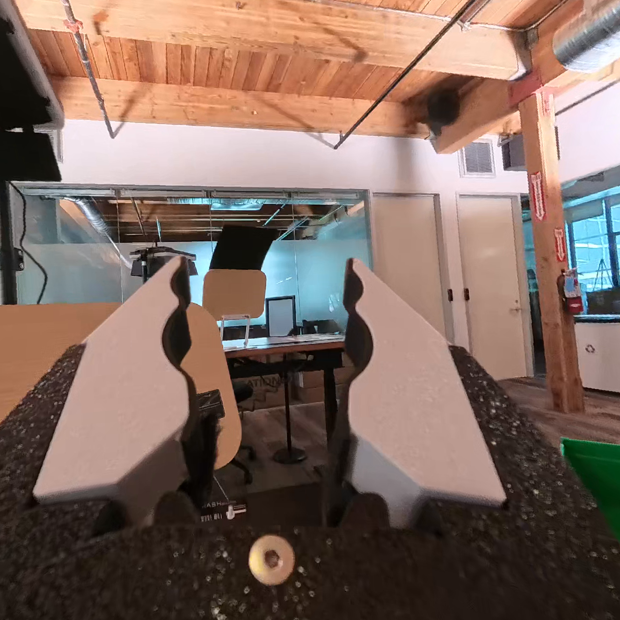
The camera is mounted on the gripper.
| pixel 304,399 camera depth (feet) | 14.1 |
| pixel 235,522 depth from viewpoint (feet) | 1.9 |
| point-to-point distance pixel 600,312–pixel 235,522 (feet) | 18.5 |
